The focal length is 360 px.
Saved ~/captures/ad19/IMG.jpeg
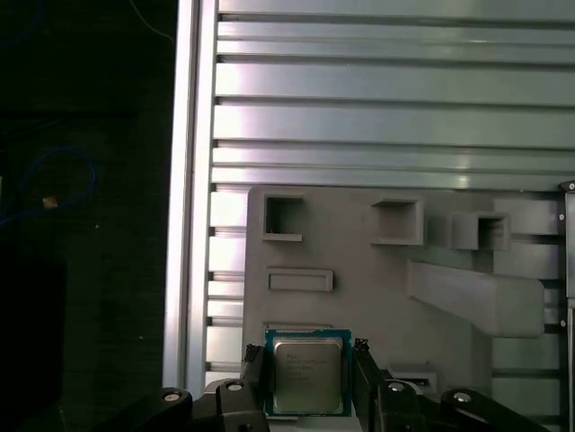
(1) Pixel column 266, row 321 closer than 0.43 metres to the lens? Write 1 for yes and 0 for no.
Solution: 1
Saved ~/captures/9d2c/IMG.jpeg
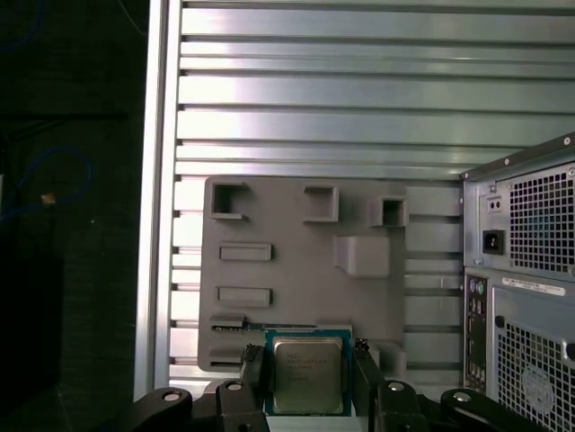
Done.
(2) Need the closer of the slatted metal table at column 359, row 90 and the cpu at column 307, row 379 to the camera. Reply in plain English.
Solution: The cpu sits closer.
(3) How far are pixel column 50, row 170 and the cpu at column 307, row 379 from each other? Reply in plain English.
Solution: The distance is about 1.416 metres.
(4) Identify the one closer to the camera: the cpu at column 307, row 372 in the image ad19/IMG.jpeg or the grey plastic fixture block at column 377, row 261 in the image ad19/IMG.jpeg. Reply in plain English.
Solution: That's the cpu.
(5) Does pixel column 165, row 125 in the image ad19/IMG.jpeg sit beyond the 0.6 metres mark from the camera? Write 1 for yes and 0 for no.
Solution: 1
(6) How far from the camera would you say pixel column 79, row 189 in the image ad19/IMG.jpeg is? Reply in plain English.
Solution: 1.177 metres from the camera.
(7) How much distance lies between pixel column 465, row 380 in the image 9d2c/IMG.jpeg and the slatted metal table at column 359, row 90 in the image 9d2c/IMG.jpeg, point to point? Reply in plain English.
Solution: Looks like 0.330 metres.
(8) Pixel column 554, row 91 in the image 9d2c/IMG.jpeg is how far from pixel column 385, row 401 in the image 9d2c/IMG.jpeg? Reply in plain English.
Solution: Around 0.449 metres.
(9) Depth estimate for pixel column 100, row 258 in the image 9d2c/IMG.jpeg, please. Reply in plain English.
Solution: Looks like 1.232 metres.
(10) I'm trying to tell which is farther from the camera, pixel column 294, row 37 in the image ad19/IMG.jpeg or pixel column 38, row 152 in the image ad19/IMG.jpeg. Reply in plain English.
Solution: Looks like pixel column 38, row 152 in the image ad19/IMG.jpeg.
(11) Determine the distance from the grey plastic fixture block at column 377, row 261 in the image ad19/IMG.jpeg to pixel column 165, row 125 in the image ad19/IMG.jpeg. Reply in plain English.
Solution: About 1.058 metres.
